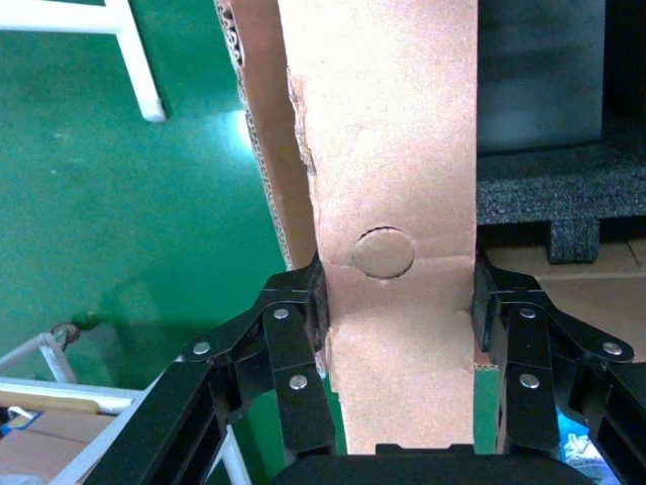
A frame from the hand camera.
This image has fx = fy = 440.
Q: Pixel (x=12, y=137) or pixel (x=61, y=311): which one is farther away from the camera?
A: Pixel (x=61, y=311), it's more distant.
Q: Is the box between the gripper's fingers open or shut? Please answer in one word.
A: Open
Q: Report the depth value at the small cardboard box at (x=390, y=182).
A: It's about 0.5 feet away.
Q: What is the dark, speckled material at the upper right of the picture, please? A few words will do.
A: Black foam packaging
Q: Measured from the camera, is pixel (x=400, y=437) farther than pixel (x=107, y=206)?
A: no
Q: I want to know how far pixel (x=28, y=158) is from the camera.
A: 5.0 feet from the camera.
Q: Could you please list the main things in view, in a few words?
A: Cardboard box, black foam, white metal frames, green floor, gripper
